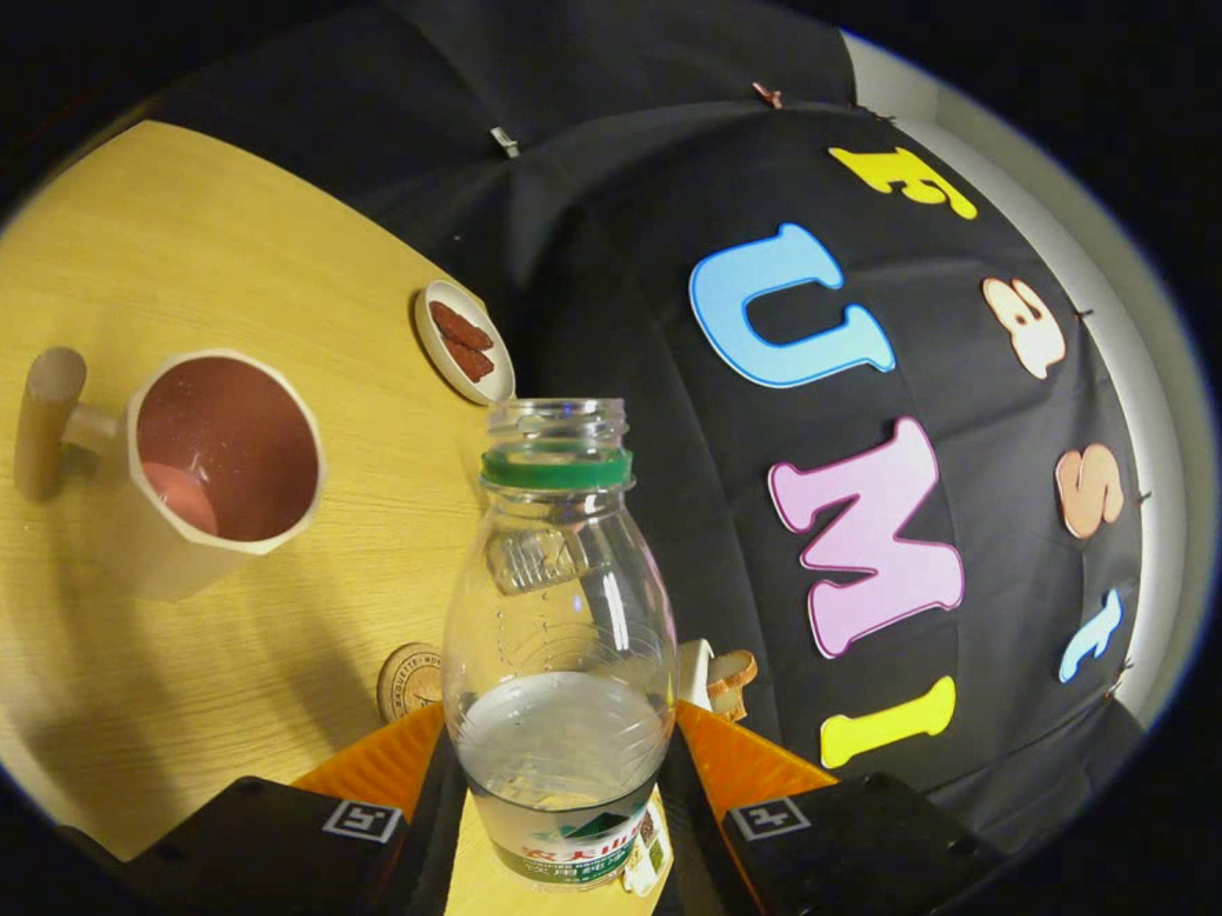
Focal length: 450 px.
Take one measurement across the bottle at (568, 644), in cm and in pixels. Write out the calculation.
True span ~ 5.2 cm
Opposite edges: (444, 644), (675, 644)
Span in pixels = 675 - 444 = 231 px
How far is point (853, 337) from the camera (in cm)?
56.1
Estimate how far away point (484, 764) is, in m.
0.093
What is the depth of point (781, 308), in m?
0.590
